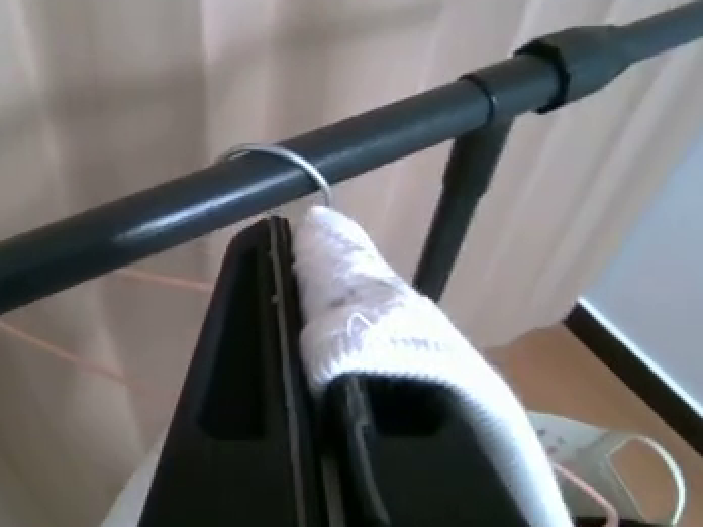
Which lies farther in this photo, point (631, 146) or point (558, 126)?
point (631, 146)

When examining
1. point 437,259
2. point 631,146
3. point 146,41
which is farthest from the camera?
point 631,146

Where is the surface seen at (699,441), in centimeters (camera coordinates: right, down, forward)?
(77.2, 40.2, 161.4)

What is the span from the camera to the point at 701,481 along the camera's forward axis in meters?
1.585

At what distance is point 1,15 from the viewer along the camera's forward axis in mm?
402

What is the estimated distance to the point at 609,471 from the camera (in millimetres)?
1210

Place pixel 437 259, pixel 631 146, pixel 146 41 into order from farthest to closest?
pixel 631 146, pixel 146 41, pixel 437 259

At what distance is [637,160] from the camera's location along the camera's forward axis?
4.187 ft

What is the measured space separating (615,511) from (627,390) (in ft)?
1.891

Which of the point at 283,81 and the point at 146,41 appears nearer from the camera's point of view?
the point at 146,41

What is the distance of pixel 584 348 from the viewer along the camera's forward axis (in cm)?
178.1

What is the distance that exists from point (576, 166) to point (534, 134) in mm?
208

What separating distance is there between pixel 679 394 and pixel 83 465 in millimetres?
1327

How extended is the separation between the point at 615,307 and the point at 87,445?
1286mm

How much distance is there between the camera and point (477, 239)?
1125 millimetres

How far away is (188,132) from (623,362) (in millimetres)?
1430

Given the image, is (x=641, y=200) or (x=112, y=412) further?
(x=641, y=200)

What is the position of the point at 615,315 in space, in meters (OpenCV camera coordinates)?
(0.617, 0.126, 1.688)

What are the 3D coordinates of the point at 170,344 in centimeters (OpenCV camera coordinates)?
(-22.9, 10.2, 80.7)

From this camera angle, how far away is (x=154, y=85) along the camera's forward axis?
1.678 ft

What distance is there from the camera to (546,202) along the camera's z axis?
1.183 meters

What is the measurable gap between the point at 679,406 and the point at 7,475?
1446 mm

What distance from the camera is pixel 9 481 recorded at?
2.664ft
